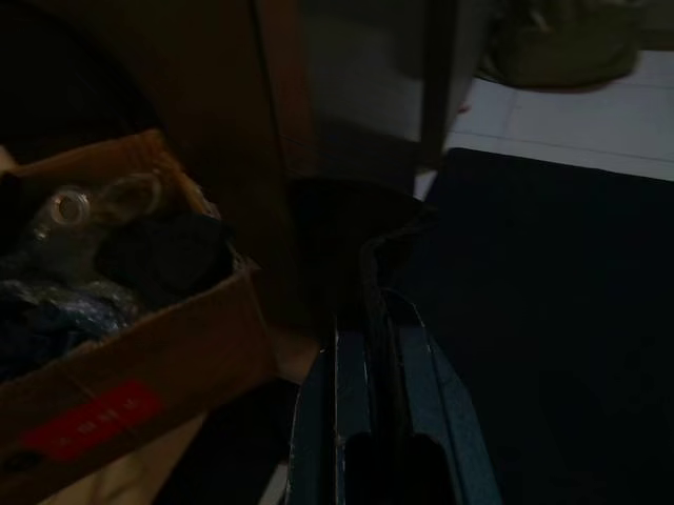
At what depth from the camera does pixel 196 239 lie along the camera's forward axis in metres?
0.364

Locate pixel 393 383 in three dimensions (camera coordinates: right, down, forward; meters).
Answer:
(0.010, 0.023, 0.074)

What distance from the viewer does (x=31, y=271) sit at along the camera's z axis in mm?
413

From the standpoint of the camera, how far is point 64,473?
384 mm

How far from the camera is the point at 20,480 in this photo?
357 mm

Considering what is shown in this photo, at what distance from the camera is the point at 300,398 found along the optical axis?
73 millimetres

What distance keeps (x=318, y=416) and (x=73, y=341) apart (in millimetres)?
376

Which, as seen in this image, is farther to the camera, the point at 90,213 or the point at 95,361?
the point at 90,213

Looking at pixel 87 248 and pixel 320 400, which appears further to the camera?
pixel 87 248

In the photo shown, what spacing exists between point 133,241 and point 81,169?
0.565 feet

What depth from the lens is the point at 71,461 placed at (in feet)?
1.234

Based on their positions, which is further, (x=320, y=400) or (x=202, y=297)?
(x=202, y=297)

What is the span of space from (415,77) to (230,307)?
2.384ft

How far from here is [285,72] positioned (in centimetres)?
50.6

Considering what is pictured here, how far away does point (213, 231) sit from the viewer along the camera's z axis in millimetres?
361

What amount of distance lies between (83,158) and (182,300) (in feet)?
0.984

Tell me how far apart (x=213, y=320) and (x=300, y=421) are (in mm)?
299

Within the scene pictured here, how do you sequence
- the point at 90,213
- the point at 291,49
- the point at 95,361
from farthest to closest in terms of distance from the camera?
1. the point at 291,49
2. the point at 90,213
3. the point at 95,361

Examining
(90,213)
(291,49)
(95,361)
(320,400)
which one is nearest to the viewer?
(320,400)

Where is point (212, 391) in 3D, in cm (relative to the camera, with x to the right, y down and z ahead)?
(-11.8, 13.5, 41.2)

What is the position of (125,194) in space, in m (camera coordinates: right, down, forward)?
(-0.230, -0.061, 0.472)

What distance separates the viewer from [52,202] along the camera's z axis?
385mm

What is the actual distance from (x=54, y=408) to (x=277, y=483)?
0.539 meters
